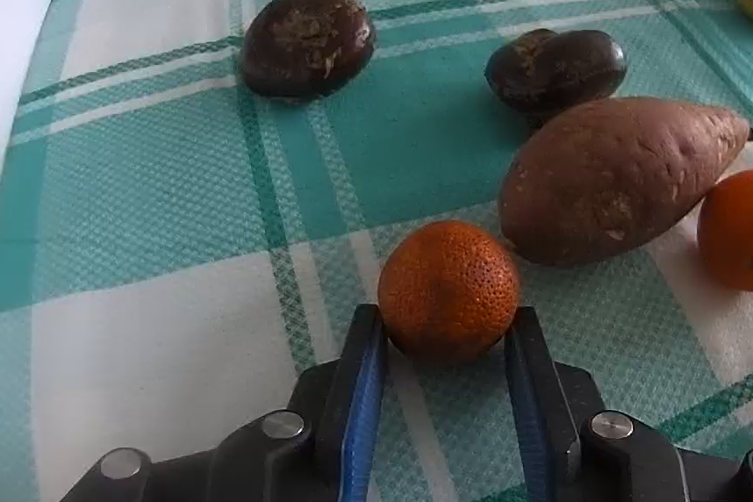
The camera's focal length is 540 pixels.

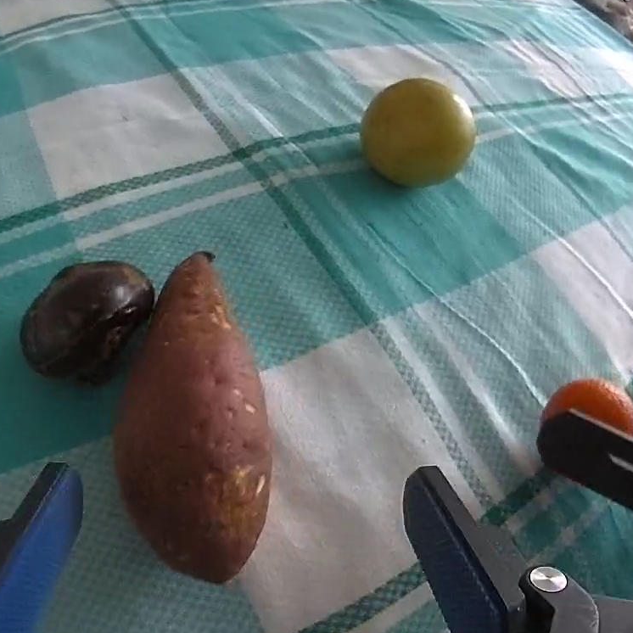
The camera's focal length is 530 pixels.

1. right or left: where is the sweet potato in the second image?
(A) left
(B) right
A
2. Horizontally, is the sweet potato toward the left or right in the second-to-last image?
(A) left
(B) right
B
